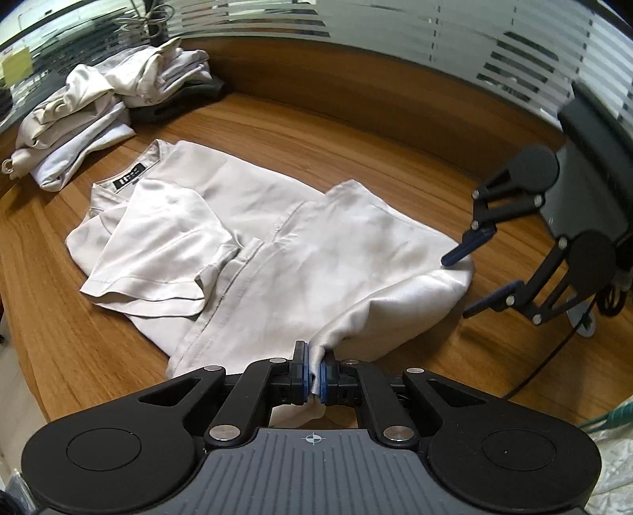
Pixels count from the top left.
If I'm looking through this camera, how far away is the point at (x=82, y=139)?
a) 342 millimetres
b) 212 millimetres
a)
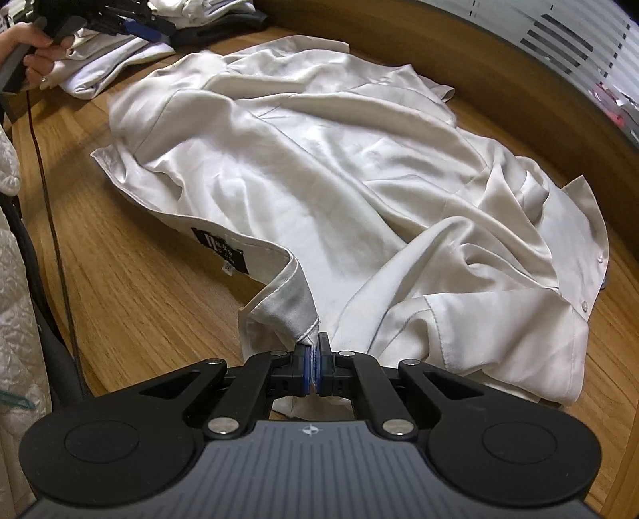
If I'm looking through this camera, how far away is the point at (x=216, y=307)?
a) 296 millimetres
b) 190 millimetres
b)
